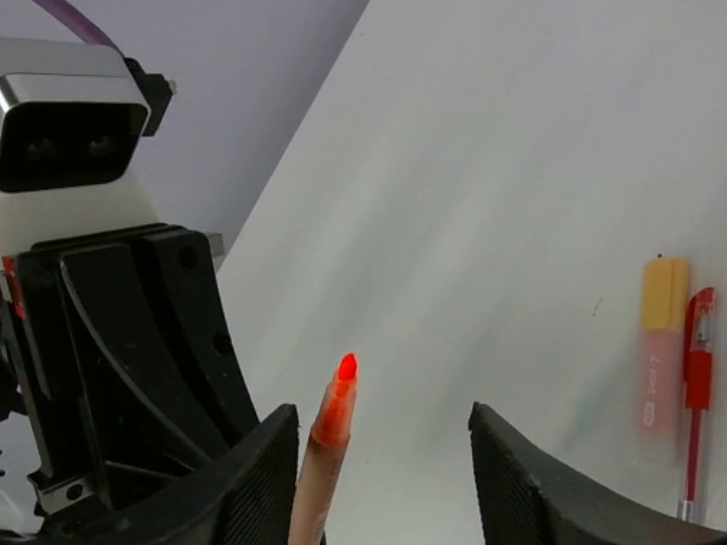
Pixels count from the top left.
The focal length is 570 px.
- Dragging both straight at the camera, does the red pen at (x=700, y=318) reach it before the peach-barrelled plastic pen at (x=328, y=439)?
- No.
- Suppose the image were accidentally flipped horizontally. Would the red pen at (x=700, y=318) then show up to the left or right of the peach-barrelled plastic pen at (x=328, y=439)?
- Left.
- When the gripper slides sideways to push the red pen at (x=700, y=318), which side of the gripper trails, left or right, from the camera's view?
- Left.
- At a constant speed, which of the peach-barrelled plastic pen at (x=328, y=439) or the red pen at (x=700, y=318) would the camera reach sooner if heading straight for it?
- The peach-barrelled plastic pen.
